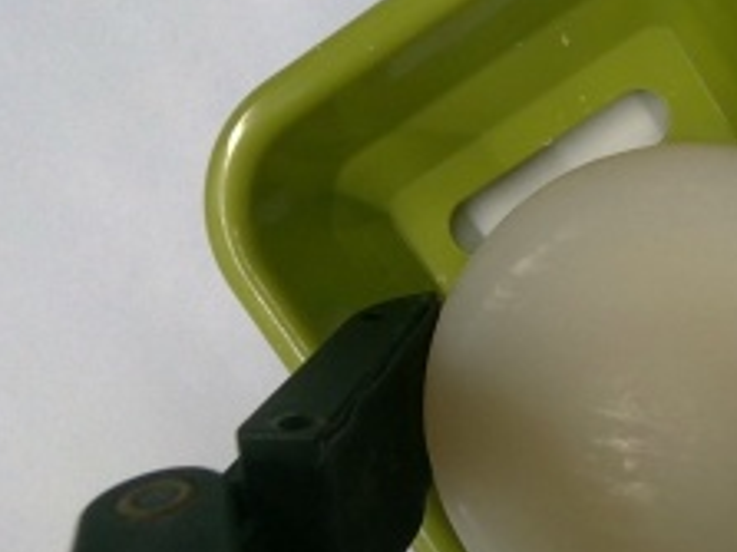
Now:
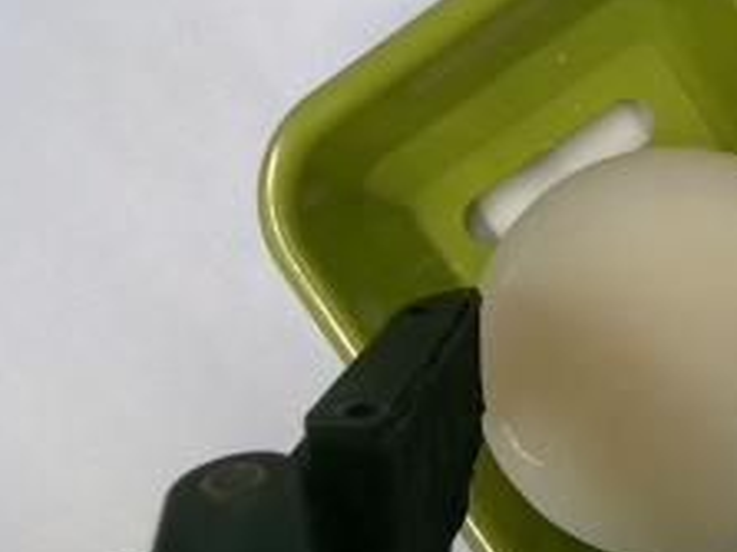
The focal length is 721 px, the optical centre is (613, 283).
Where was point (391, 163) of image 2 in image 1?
[366, 159]
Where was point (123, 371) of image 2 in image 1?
[67, 385]
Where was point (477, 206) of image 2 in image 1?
[465, 210]
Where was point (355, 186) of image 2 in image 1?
[324, 186]
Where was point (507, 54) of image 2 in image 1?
[501, 35]
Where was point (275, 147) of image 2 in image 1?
[229, 138]
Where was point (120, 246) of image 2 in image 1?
[61, 245]
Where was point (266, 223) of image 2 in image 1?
[215, 230]
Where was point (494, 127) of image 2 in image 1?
[485, 119]
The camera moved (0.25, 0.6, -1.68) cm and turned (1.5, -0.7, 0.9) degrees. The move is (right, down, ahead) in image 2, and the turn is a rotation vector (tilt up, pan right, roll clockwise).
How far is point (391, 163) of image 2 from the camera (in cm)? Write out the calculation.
In image 1: (366, 159)
Lens distortion: small
Corrected for the turn = (366, 159) rotated by (-1.5, 0.7, -0.9) degrees = (375, 183)
Shift in y = 183 - 163 = 20 px
Pixels from centre = 183 - 283 = -100 px
Depth = (focal length * move down - pixels from centre * move ahead) / shift = (721 * 0.6 - (-100) * (-1.68)) / 20 = (432.6 - 168) / 20 = 264.6 / 20 = 13.2 cm
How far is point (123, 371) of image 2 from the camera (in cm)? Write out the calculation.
In image 1: (67, 385)
Lens distortion: small
Corrected for the turn = (67, 385) rotated by (-1.5, 0.7, -0.9) degrees = (80, 412)
Shift in x = 80 - 123 = -43 px
Pixels from centre = 80 - 613 = -533 px
Depth = (focal length * move right - pixels from centre * move ahead) / shift = (721 * 0.25 - (-533) * (-1.68)) / (-43) = (180.25 - 895.44) / (-43) = -715.19 / (-43) = 16.6 cm
